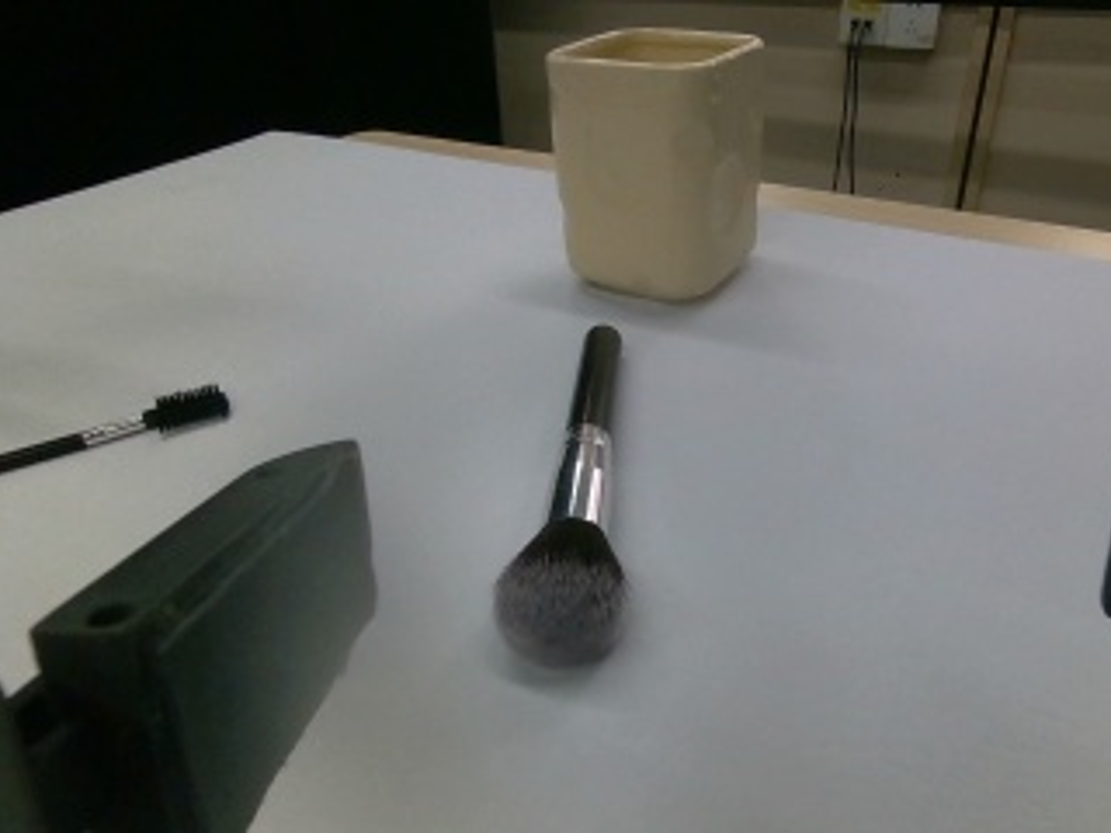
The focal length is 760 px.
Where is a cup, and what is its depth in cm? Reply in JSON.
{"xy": [657, 88], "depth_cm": 30.4}
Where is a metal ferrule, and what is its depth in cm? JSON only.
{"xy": [581, 491], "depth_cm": 23.2}
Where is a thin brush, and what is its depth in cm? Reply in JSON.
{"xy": [182, 407], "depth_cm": 29.3}
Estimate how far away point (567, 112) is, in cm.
32.9
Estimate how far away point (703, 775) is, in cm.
17.2
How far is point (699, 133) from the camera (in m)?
0.314
